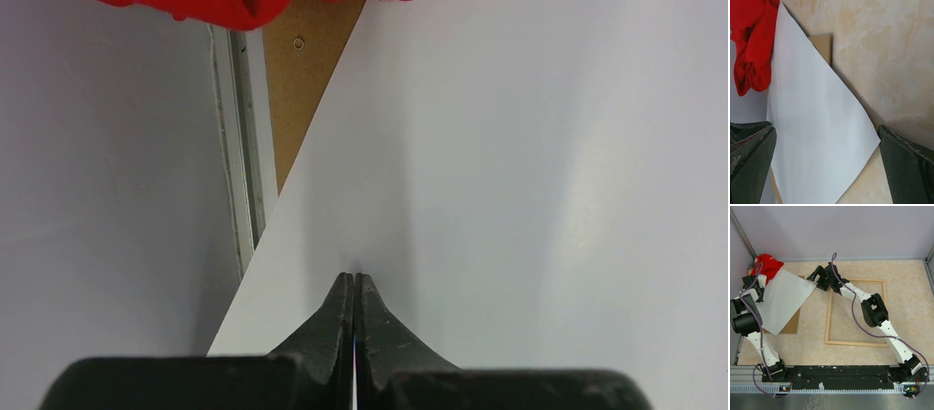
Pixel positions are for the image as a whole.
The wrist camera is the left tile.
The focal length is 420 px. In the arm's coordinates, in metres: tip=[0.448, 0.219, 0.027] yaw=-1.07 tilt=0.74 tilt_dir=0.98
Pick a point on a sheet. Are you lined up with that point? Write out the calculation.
Sheet: at (539, 192)
Where the gripper would land if lowered straight down: (357, 284)
Error right in the picture ≈ 0.057 m
Error up in the picture ≈ 0.036 m
Picture right, in the arm's axes = (cos(yaw), sin(yaw)) = (cos(-1.07), sin(-1.07)) = (0.480, -0.877)
Picture up, in the arm's axes = (-sin(yaw), cos(yaw)) = (0.877, 0.480)
Move = error right × picture right + error up × picture up = 0.057 × (0.480, -0.877) + 0.036 × (0.877, 0.480) = (0.059, -0.033) m
Target = tip + move = (0.448, 0.219) + (0.059, -0.033) = (0.507, 0.186) m
Length of the move = √(0.059² + (-0.033)²) = 0.068 m
Lined up (within 0.02 m)? 0.068 ≥ 0.02, so no
